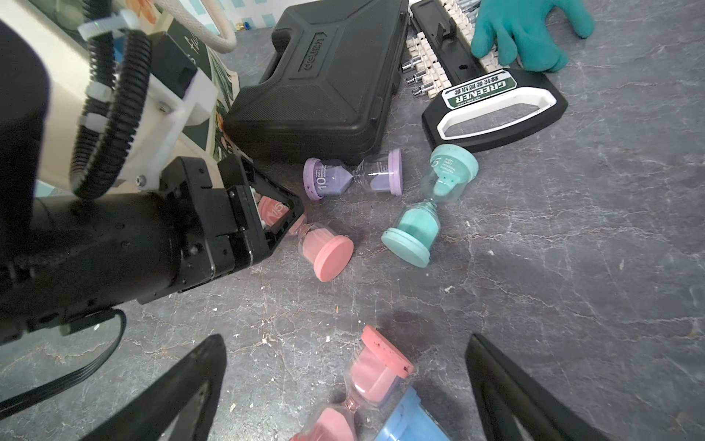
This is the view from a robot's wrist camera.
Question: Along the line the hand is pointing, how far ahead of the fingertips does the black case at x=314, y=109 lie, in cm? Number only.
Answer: 21.8

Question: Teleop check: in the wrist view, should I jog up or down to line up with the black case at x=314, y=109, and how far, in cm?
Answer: up: 6.3

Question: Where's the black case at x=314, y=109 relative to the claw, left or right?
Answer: left

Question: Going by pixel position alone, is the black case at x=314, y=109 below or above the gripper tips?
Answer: above

